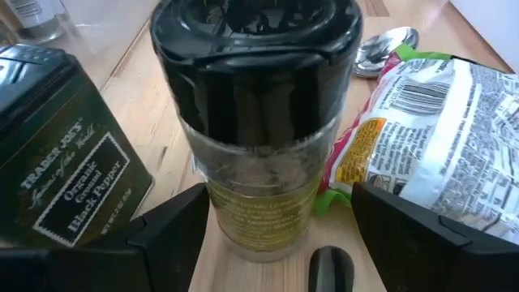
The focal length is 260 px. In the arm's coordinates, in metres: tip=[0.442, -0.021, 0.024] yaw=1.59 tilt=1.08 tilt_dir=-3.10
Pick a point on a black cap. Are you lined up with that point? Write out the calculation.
Black cap: at (259, 122)
Where the gripper would land if it went straight down: (285, 194)
Offset right in the picture ≈ -0.007 m
Offset up in the picture ≈ -0.019 m (as if seen from straight overhead; perspective puts the point's pixel above the landing spot)
Picture right, in the arm's axes = (cos(yaw), sin(yaw)) = (cos(1.59), sin(1.59)) = (-0.019, 1.000)
Picture up, in the arm's axes = (-sin(yaw), cos(yaw)) = (-1.000, -0.019)
Move = offset right × picture right + offset up × picture up = -0.007 × (-0.019, 1.000) + (-0.019) × (-1.000, -0.019) = (0.019, -0.007) m
New position = tip + move = (0.442, -0.021) + (0.019, -0.007) = (0.461, -0.028) m
Distance to move = √(0.019² + (-0.007)²) = 0.02025 m
Lined up (within 0.02 m)? 0.02025 ≥ 0.02, so no
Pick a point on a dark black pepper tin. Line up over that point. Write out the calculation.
Dark black pepper tin: at (66, 154)
Where the gripper would land if it went straight down: (285, 194)
Offset right in the picture ≈ -0.077 m
Offset up in the picture ≈ -0.001 m
Picture right, in the arm's axes = (cos(yaw), sin(yaw)) = (cos(1.59), sin(1.59)) = (-0.019, 1.000)
Picture up, in the arm's axes = (-sin(yaw), cos(yaw)) = (-1.000, -0.019)
Move = offset right × picture right + offset up × picture up = -0.077 × (-0.019, 1.000) + (-0.001) × (-1.000, -0.019) = (0.002, -0.077) m
New position = tip + move = (0.442, -0.021) + (0.002, -0.077) = (0.444, -0.098) m
Distance to move = √(0.002² + (-0.077)²) = 0.077 m
Lined up before the move (within 0.02 m)? 0.077 ≥ 0.02, so no
